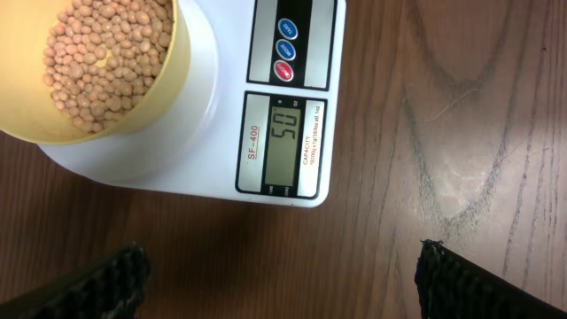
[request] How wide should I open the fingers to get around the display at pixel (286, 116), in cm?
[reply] It's about 2.0 centimetres across.
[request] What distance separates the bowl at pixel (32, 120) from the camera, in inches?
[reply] 6.1 inches, roughly.
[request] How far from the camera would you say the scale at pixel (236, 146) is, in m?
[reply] 0.195 metres.
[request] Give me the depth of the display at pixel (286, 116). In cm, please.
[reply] That's 19.7 centimetres.
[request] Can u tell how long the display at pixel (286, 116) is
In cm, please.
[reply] My estimate is 5.2 centimetres.
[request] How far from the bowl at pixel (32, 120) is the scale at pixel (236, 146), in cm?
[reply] It's about 11.3 centimetres.
